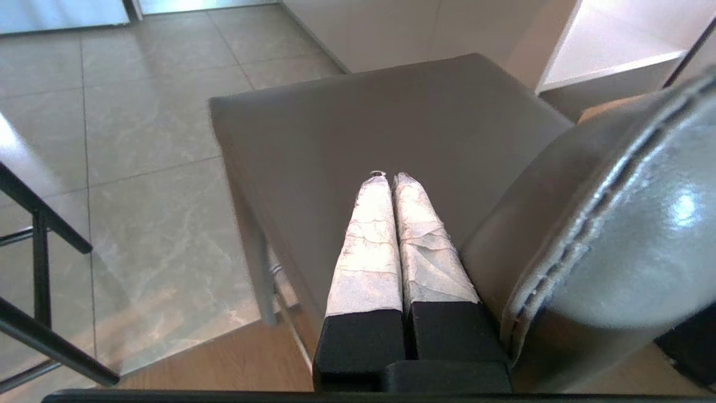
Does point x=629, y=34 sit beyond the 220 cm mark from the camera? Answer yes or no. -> No.
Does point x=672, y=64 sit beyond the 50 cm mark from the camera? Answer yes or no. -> Yes.
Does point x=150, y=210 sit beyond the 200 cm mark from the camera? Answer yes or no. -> No.
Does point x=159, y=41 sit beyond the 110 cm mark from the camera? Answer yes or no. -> Yes.
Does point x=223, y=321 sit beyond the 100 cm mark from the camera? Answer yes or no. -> No.
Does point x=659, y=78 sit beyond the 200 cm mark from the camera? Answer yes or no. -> No.
